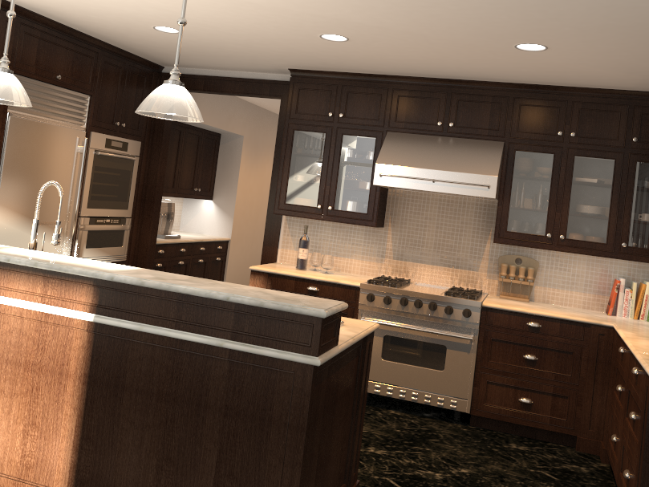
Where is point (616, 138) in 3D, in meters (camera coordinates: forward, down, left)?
(5.24, -0.78, -2.18)

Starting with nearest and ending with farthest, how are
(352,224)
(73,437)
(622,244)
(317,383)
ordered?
(317,383), (73,437), (622,244), (352,224)

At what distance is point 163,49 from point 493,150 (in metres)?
2.81

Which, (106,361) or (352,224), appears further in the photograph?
(352,224)

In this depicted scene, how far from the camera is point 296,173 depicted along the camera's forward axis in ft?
19.6

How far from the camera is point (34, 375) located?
3178mm

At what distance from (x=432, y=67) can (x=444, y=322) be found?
189 centimetres

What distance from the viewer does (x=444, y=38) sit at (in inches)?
169

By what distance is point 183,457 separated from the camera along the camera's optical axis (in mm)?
2971

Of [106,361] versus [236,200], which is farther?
[236,200]

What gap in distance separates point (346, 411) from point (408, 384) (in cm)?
202

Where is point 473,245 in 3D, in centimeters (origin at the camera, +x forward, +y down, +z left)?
(585, 1, -122)

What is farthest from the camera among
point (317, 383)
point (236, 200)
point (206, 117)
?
point (236, 200)

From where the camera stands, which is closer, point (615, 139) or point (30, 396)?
point (30, 396)

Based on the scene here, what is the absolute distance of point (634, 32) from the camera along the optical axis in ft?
12.1

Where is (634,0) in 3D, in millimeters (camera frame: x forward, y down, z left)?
(3161, -1111, -1421)

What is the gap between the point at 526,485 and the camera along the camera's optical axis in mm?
4311

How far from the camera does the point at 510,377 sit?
17.1 feet

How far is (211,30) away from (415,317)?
2.56m

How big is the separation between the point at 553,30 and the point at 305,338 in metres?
2.27

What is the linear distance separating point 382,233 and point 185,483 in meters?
3.44

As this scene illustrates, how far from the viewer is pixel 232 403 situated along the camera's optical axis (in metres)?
2.91

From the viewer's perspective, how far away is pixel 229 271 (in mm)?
8728
